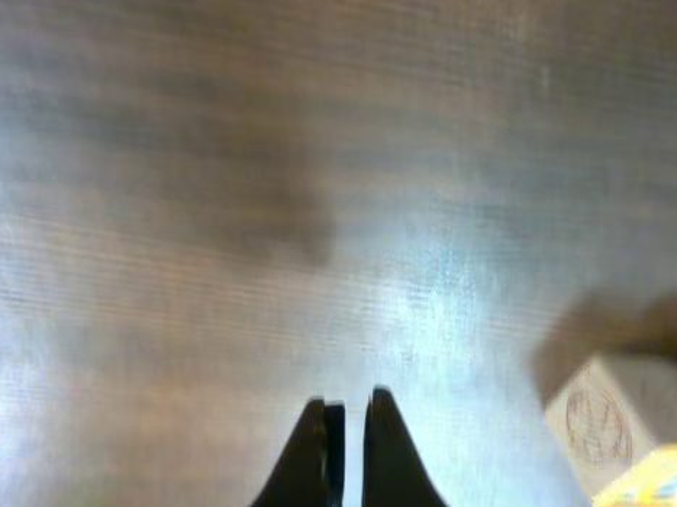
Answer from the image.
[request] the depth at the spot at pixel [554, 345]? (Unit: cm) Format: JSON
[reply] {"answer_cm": 12.8}
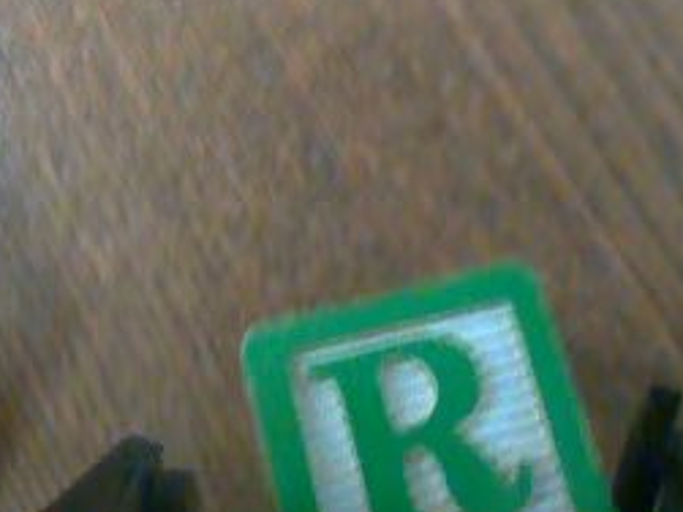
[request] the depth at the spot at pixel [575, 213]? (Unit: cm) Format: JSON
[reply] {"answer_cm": 12.4}
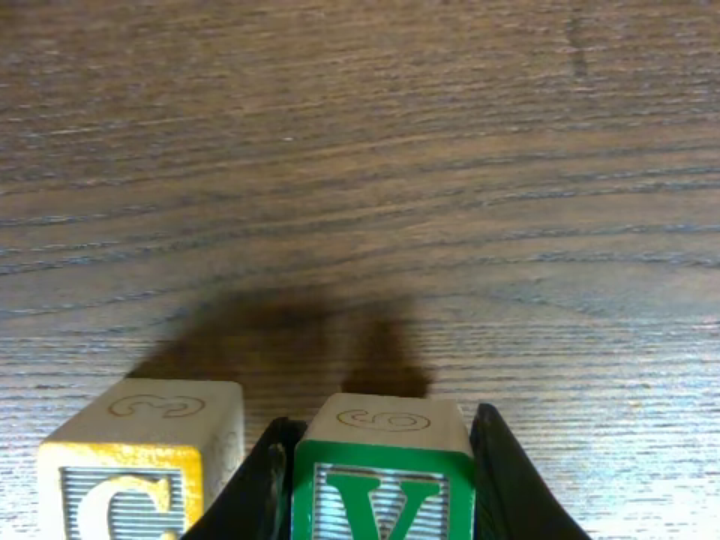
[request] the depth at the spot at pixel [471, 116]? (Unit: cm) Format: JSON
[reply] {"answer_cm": 10.6}
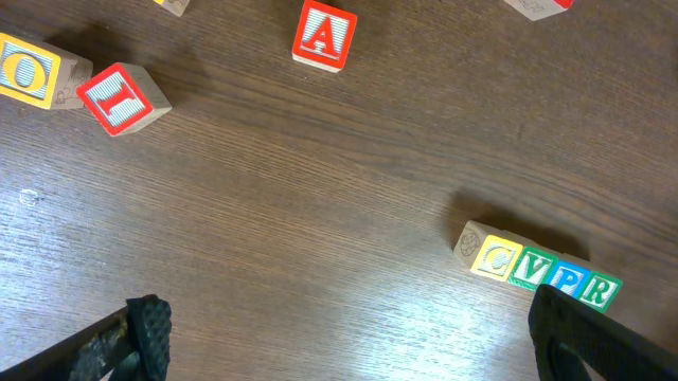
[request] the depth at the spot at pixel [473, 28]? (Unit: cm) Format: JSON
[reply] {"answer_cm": 22.6}
